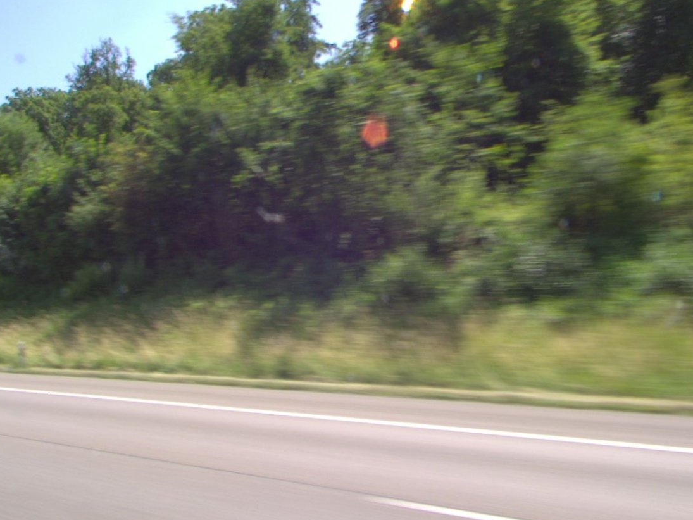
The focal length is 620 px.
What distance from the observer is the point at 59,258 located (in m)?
32.9

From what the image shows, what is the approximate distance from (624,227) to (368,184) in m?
9.20

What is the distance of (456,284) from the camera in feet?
67.3

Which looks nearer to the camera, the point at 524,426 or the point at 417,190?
the point at 524,426

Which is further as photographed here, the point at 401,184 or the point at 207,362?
the point at 401,184

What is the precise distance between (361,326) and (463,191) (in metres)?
9.34

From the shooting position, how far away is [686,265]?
52.6 ft

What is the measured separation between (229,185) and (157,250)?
658 centimetres

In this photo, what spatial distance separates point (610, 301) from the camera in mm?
17241

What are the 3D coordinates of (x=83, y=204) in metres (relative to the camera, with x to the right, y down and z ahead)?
(-13.77, -2.77, 32.43)

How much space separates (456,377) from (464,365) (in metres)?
0.43

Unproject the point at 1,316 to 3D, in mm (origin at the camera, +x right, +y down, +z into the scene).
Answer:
(-17398, 2712, 30766)

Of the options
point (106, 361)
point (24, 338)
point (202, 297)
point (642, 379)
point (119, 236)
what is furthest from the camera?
point (119, 236)

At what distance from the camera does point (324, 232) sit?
26.3m

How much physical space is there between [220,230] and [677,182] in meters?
18.9

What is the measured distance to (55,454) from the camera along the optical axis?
23.0 feet

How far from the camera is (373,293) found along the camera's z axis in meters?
21.6

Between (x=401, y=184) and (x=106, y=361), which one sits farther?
(x=401, y=184)

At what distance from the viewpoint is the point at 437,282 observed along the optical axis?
64.4 ft

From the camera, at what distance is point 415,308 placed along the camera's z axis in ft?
62.0

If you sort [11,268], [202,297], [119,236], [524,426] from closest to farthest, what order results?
1. [524,426]
2. [202,297]
3. [119,236]
4. [11,268]

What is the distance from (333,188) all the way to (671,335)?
13457mm

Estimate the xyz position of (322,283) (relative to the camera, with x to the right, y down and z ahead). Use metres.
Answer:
(-0.93, 0.86, 23.17)
